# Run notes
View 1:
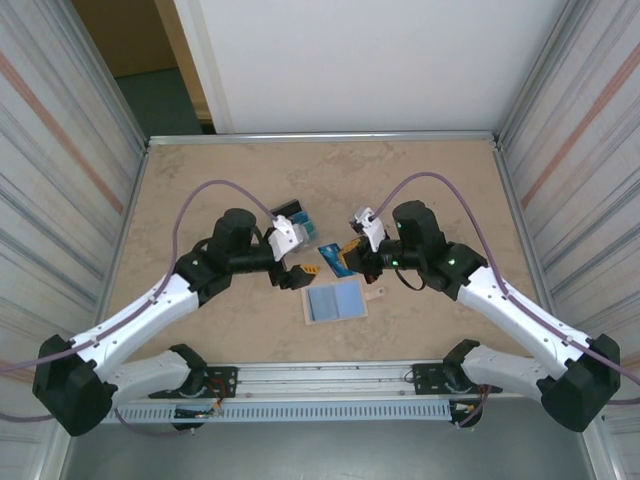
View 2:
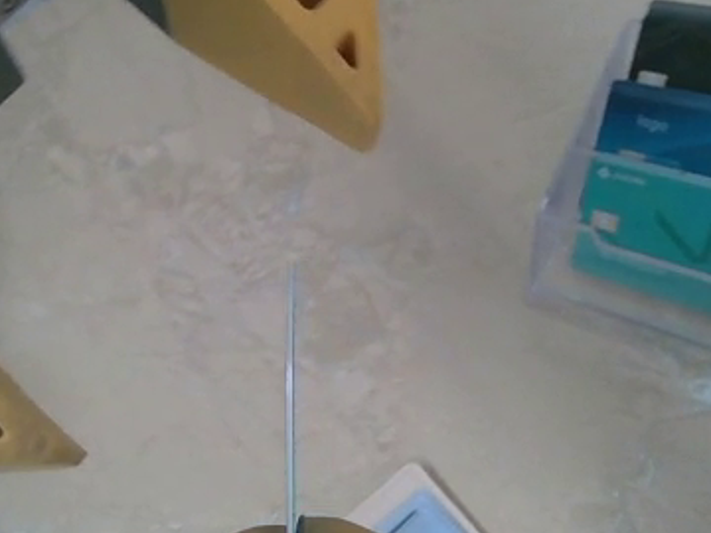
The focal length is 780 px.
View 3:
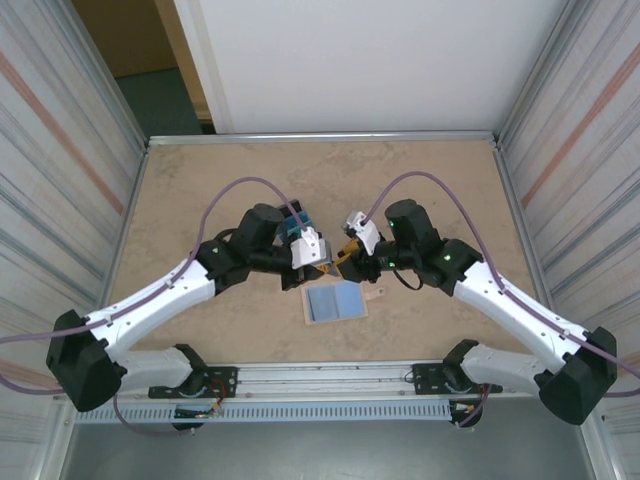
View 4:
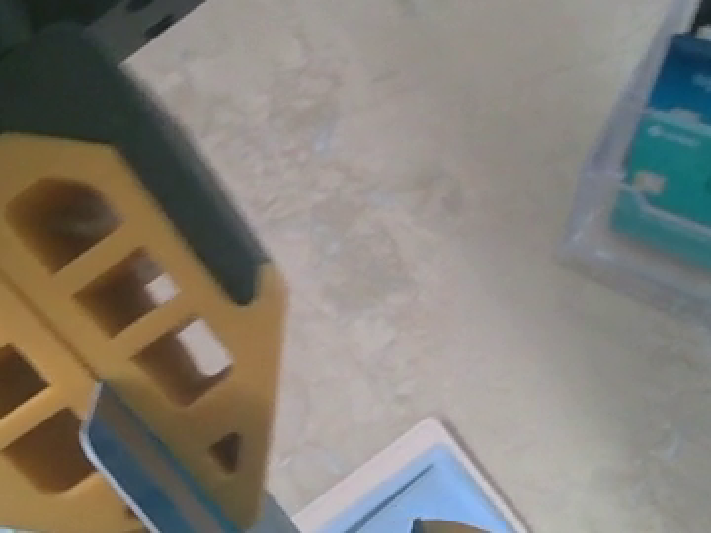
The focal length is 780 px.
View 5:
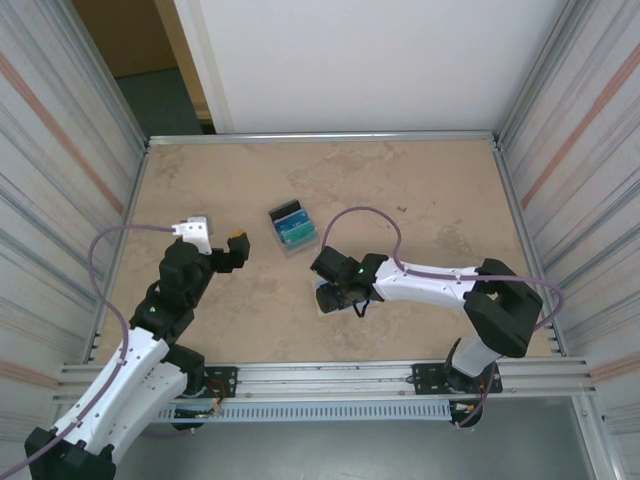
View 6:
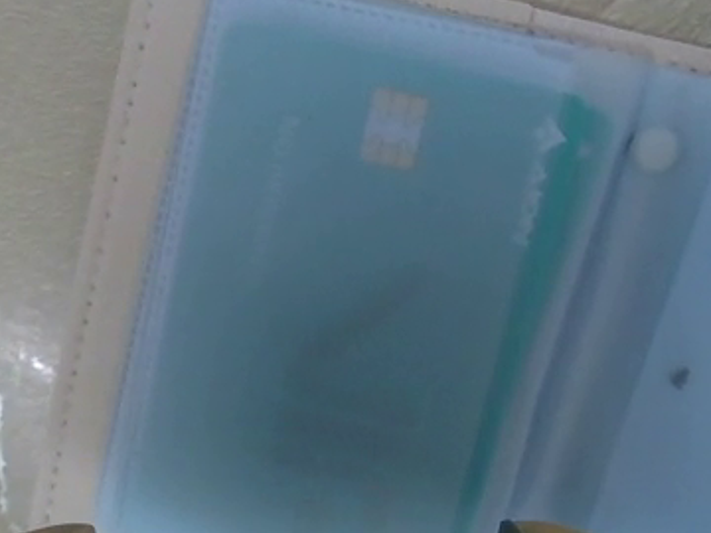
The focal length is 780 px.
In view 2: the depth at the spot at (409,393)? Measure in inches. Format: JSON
{"result_in": 13.8}

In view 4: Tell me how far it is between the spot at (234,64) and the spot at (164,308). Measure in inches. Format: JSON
{"result_in": 15.4}

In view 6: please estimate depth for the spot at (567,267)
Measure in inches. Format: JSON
{"result_in": 4.7}

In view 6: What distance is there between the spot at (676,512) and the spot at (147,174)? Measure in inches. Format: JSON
{"result_in": 3.9}

